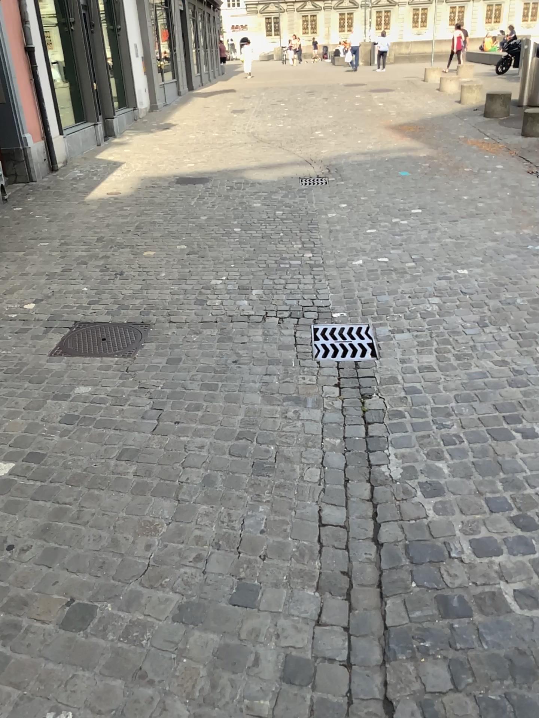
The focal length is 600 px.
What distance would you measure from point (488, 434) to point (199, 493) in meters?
1.28

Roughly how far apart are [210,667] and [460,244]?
13.6ft

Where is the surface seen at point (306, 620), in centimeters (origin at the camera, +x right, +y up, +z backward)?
(11, -82, -182)

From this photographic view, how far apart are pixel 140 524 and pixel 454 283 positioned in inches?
117

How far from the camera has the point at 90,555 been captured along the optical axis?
6.77ft

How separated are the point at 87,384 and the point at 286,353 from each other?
1122 millimetres

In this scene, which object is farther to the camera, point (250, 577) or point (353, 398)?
point (353, 398)

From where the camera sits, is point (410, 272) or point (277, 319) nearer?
point (277, 319)

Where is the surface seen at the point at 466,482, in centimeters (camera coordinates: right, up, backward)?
(77, -51, -233)

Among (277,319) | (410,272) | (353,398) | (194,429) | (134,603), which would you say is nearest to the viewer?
(134,603)

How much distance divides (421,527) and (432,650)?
1.65 ft

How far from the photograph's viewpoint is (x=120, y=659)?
5.60ft

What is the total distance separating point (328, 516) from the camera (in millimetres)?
2236

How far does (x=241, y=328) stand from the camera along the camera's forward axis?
3799 mm

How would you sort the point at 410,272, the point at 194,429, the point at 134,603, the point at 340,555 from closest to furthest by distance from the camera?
1. the point at 134,603
2. the point at 340,555
3. the point at 194,429
4. the point at 410,272

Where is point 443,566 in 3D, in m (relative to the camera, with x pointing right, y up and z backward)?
(0.58, -0.71, -1.96)

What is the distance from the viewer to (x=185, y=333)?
374 cm

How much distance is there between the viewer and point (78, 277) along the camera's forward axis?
15.4 feet

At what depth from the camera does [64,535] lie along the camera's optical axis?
2.15m

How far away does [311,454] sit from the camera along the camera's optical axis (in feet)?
8.47

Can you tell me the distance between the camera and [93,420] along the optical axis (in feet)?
9.33

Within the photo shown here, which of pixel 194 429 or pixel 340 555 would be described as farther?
pixel 194 429

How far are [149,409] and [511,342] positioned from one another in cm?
204
